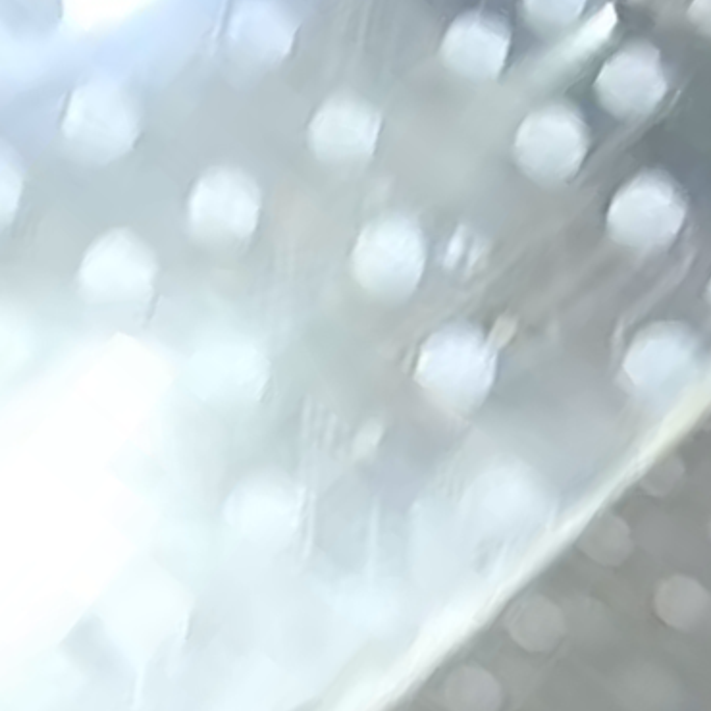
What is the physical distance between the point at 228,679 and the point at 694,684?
0.453 ft

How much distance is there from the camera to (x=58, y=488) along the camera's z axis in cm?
18.1

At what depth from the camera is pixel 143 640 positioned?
177 millimetres

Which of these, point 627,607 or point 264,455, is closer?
point 264,455

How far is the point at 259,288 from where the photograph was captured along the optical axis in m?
0.198

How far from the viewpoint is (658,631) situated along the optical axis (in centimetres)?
29.0

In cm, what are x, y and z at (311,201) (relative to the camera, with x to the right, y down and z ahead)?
(-0.6, -2.2, 20.4)

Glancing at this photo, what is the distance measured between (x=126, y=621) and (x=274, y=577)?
1.9 centimetres

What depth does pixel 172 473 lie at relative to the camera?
186 mm

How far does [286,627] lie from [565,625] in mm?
118

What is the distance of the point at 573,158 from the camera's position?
0.223 meters

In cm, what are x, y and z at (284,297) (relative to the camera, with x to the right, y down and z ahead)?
(-1.0, -0.8, 19.9)

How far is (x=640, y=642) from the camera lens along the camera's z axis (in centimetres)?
28.8

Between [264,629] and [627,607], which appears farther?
[627,607]

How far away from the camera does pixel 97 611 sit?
177 millimetres

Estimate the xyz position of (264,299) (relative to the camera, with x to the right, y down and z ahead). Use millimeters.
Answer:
(-13, -8, 198)

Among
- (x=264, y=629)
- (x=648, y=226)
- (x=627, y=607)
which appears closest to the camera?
(x=264, y=629)

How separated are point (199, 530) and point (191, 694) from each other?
0.066 feet

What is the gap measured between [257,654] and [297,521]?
18 mm

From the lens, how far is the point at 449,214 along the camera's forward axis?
21.3cm

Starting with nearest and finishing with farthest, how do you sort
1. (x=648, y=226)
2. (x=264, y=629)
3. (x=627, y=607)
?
1. (x=264, y=629)
2. (x=648, y=226)
3. (x=627, y=607)

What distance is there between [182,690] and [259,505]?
25 millimetres

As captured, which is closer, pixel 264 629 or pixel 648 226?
pixel 264 629
